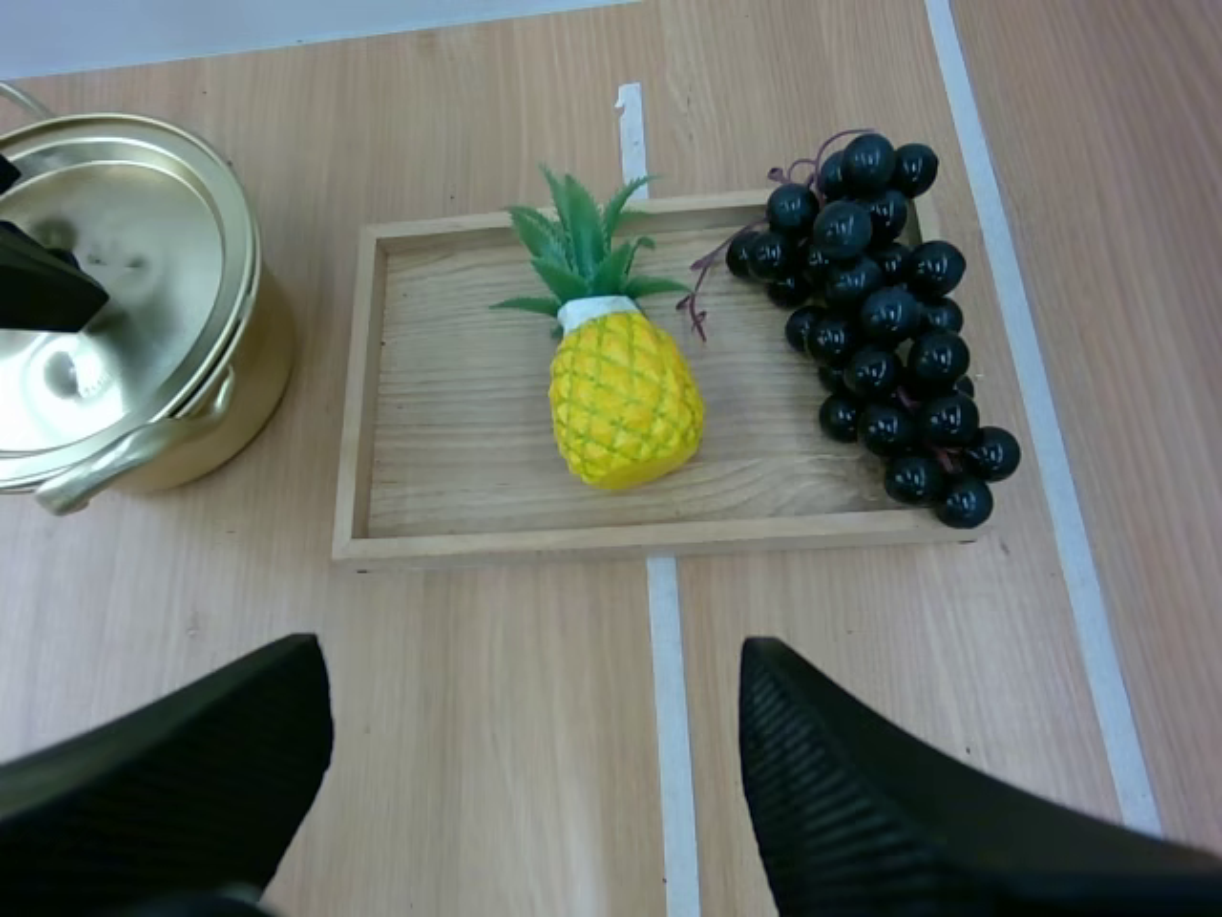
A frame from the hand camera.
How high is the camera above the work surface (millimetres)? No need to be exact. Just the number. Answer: 308
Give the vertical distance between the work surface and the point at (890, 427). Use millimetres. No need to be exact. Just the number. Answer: 46
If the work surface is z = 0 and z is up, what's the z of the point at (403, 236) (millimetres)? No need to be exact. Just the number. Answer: 23
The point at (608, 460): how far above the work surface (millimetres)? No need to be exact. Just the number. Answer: 56
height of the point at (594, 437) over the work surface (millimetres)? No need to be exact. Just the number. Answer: 60
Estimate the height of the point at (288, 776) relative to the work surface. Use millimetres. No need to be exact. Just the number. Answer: 203
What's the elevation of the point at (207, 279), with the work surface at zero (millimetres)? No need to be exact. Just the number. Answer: 71
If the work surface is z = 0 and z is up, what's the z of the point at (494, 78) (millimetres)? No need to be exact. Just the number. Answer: 0
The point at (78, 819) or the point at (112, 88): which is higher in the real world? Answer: point at (78, 819)
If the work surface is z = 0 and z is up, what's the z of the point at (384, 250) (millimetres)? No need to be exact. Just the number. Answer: 15
